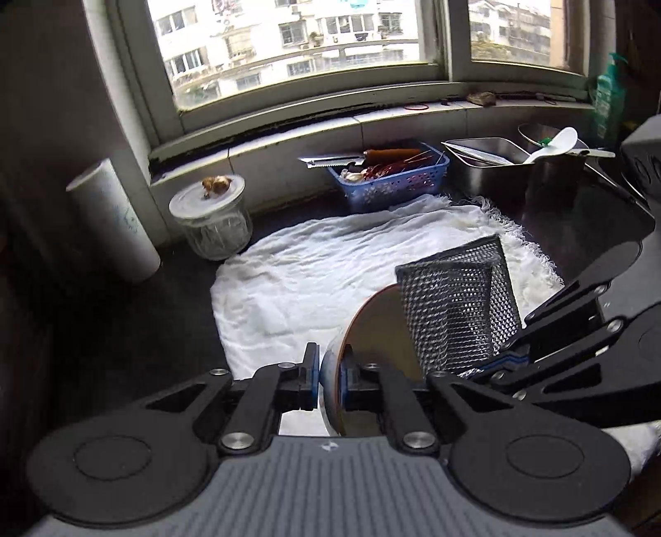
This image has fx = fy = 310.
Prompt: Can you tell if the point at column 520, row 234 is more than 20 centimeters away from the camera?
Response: yes

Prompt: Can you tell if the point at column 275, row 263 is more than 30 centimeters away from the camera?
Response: yes

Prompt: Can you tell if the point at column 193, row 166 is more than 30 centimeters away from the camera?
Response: yes

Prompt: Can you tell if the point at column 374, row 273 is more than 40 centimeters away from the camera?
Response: no

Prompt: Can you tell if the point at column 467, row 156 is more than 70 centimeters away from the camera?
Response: no

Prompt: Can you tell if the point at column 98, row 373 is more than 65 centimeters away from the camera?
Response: no

